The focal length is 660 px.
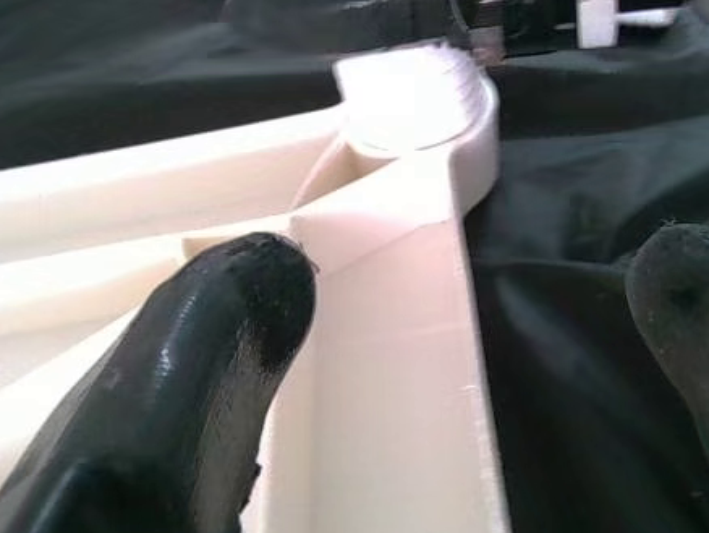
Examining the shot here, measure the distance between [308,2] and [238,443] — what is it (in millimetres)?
137

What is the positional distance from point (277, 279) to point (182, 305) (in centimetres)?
1.7

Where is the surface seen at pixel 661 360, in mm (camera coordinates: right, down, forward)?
(45, 14, 94)

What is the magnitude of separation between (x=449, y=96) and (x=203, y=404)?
18.2 centimetres

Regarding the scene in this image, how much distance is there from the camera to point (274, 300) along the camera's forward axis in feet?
0.28

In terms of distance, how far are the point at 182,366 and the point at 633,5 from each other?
0.515 feet

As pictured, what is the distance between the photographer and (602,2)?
16.4 cm

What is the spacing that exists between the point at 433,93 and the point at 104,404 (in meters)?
0.18

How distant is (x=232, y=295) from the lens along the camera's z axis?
2.97 inches

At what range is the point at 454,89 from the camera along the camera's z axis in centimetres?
22.5

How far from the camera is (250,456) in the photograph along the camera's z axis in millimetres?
80

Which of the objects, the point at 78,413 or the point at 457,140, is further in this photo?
the point at 457,140

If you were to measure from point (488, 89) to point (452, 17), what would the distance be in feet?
0.25

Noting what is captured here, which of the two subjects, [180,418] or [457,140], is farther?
[457,140]

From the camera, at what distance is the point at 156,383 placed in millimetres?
65

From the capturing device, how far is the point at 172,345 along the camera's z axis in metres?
0.07

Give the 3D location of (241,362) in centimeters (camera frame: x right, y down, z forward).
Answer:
(-1.2, 1.1, 7.5)

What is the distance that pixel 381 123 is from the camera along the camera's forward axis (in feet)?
0.79

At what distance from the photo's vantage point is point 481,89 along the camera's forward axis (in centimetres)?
24.0

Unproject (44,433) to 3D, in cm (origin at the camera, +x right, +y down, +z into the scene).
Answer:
(-2.8, 1.5, 6.4)
